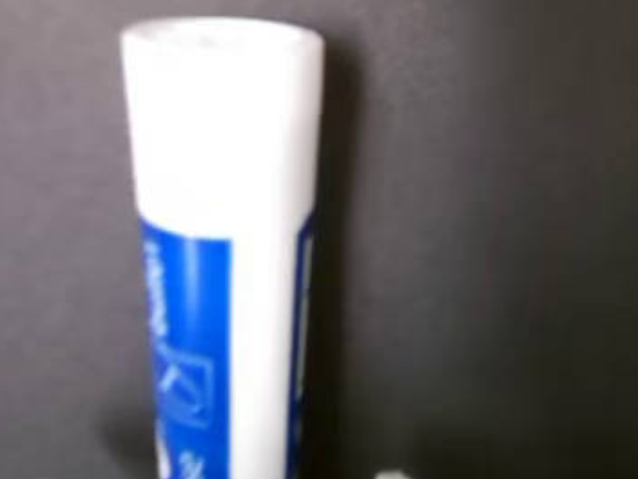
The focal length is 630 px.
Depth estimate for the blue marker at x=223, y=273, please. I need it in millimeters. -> about 60 millimeters
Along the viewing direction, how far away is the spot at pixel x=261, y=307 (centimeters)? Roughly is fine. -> about 6 centimeters
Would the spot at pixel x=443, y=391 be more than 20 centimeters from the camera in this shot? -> no
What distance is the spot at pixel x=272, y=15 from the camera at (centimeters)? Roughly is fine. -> about 7 centimeters
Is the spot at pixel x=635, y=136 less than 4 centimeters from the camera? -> no
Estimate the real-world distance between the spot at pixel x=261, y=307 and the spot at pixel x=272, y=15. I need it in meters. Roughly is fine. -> about 0.03 meters
